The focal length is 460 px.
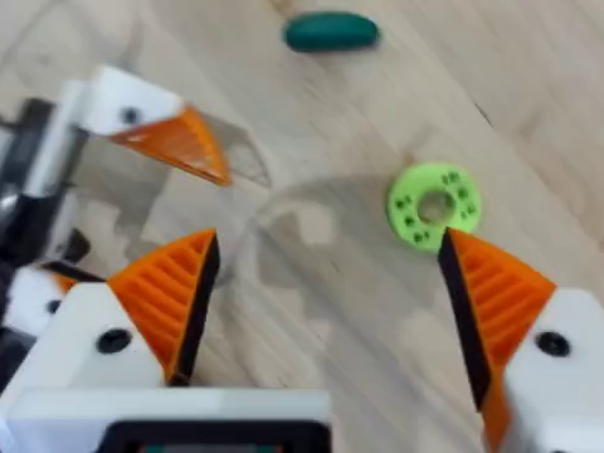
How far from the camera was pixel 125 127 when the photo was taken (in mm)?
281

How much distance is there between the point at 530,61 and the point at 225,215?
0.340 m

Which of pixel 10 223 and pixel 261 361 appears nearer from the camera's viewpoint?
pixel 10 223

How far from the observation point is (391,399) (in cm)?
47.9

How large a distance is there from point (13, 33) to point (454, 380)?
560mm

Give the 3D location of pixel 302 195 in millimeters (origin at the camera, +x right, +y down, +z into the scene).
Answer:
(1, -31, 463)

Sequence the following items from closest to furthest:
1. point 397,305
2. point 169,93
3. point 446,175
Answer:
point 169,93
point 446,175
point 397,305

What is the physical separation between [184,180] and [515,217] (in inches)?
13.20

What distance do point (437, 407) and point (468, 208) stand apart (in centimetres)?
21.1

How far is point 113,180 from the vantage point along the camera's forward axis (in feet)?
1.537

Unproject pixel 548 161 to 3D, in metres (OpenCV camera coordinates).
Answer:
(0.247, -0.065, 0.451)

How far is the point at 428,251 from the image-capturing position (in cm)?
46.2

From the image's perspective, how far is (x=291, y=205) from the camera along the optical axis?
464 mm

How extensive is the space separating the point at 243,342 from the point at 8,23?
0.388 meters

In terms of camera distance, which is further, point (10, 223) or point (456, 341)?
point (456, 341)

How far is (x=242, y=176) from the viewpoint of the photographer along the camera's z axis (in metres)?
0.463

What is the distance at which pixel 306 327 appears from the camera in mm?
476

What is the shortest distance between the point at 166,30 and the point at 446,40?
0.897ft

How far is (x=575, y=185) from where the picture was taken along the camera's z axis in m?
0.452

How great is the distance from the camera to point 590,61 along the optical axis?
0.441m

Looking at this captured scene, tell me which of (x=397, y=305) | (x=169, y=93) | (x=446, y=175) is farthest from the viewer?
(x=397, y=305)

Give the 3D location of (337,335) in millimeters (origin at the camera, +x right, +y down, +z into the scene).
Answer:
(37, 112, 475)
